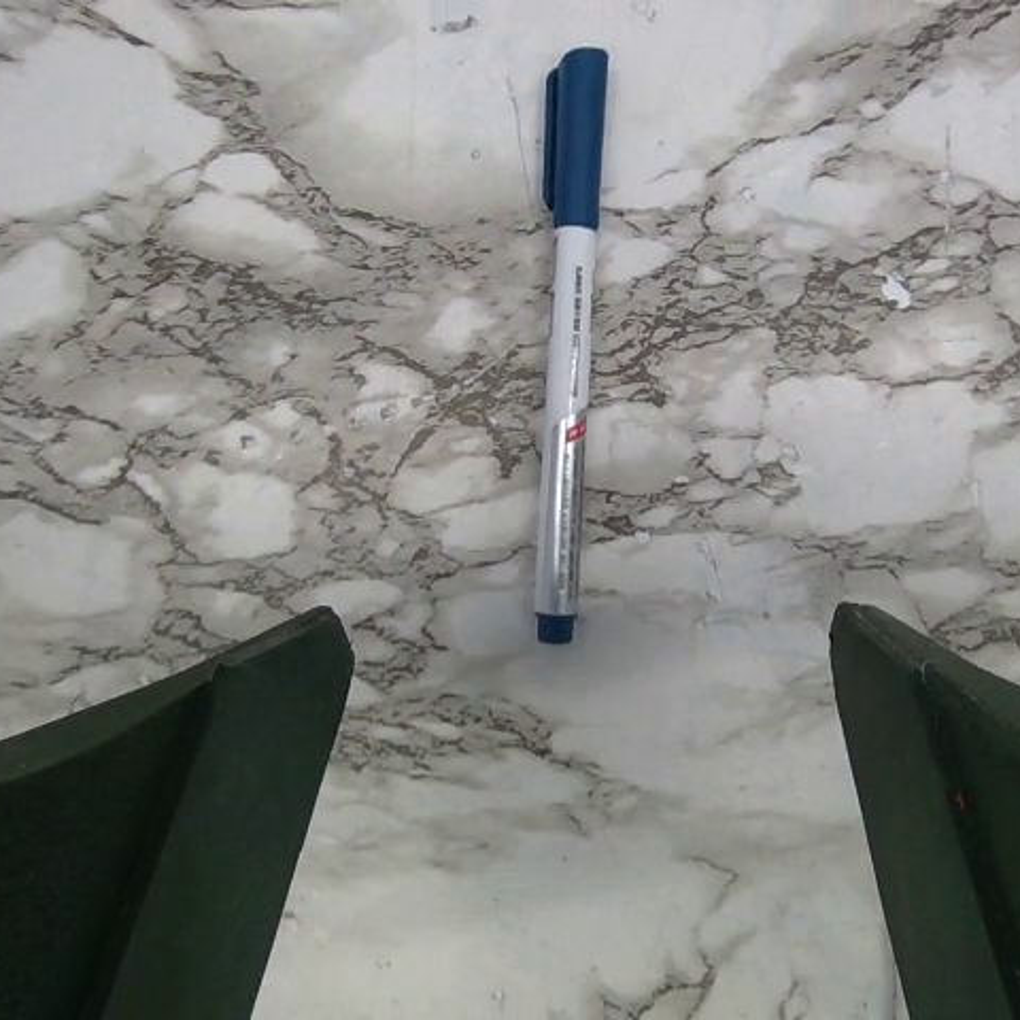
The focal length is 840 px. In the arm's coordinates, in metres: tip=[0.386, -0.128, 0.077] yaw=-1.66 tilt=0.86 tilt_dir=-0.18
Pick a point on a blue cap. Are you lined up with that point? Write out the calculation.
Blue cap: pixel (574, 86)
Spot straight below the gripper: (574, 594)
Offset right in the image: about 0.000 m
Offset up in the image: about 0.120 m
Image right, in the arm's axes = (cos(yaw), sin(yaw)) = (cos(-1.66), sin(-1.66)) = (-0.089, -0.996)
Image up, in the arm's axes = (-sin(yaw), cos(yaw)) = (0.996, -0.089)
Move = offset right * image right + offset up * image up = 0.000 * (-0.089, -0.996) + 0.120 * (0.996, -0.089) = (0.120, -0.011) m
New position = tip + move = (0.386, -0.128) + (0.120, -0.011) = (0.506, -0.139) m
Distance to move = sqrt(0.120^2 + (-0.011)^2) = 0.121 m
Lined up (within 0.02 m)? 0.121 >= 0.02, so no
